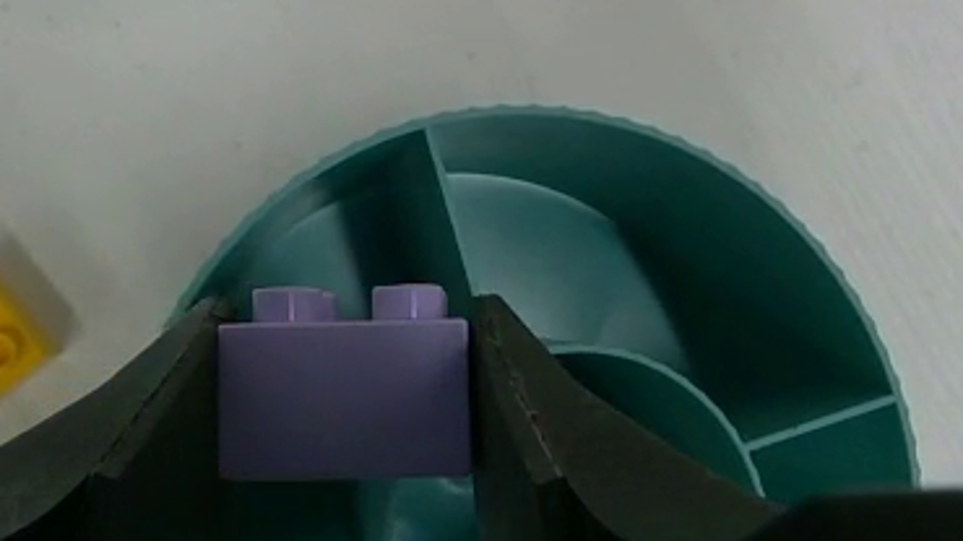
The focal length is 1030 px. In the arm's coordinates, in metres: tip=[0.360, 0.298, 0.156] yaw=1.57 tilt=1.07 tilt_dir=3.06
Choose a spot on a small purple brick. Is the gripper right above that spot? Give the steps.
Small purple brick: at (347, 391)
Spot straight below the gripper: (354, 322)
Error right in the picture ≈ -0.003 m
Error up in the picture ≈ -0.009 m
Picture right, in the arm's axes = (cos(yaw), sin(yaw)) = (cos(1.57), sin(1.57)) = (0.001, 1.000)
Picture up, in the arm's axes = (-sin(yaw), cos(yaw)) = (-1.000, 0.001)
Move = error right · picture right + error up · picture up = -0.003 · (0.001, 1.000) + (-0.009) · (-1.000, 0.001) = (0.009, -0.003) m
Goal = tip + move = (0.360, 0.298) + (0.009, -0.003) = (0.369, 0.295) m
Distance to move = √(0.009² + (-0.003)²) = 0.009 m
Lined up (within 0.02 m)? 0.009 < 0.02, so yes
